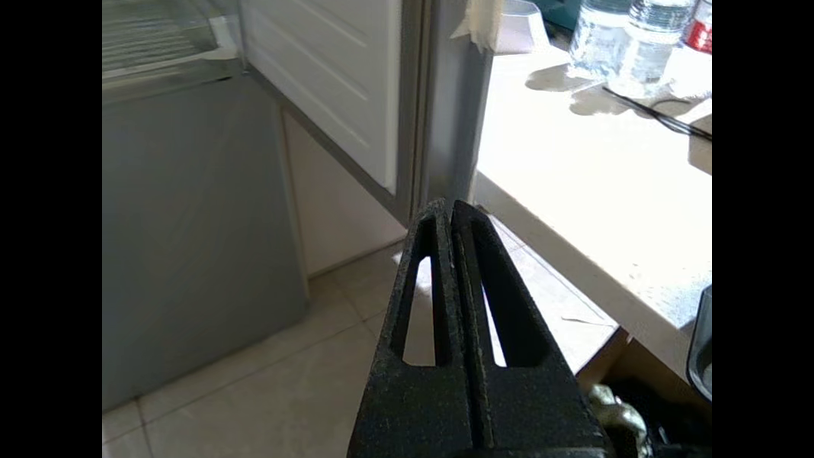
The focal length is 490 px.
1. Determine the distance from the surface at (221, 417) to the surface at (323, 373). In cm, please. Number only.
25.1
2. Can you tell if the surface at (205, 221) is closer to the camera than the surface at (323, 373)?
Yes.
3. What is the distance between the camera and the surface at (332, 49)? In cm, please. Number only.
49.7
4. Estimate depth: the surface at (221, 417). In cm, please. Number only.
114.4
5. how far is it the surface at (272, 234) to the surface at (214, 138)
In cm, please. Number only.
27.1
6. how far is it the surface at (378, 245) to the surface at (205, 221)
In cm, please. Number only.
54.9
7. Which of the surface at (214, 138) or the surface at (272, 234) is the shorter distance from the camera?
surface at (214, 138)
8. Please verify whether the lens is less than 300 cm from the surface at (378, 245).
Yes.
